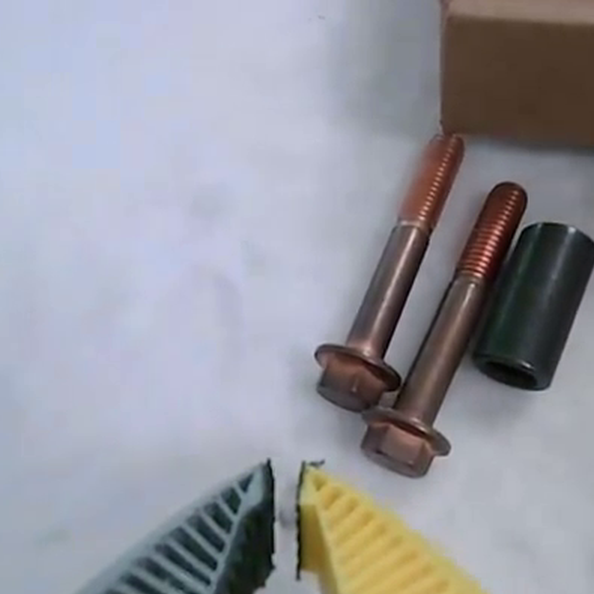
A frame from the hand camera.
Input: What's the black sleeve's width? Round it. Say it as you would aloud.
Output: Two centimetres.
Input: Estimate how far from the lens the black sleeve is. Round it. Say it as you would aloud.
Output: Fourteen centimetres.
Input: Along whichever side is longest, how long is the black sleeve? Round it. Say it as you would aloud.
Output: Four centimetres.
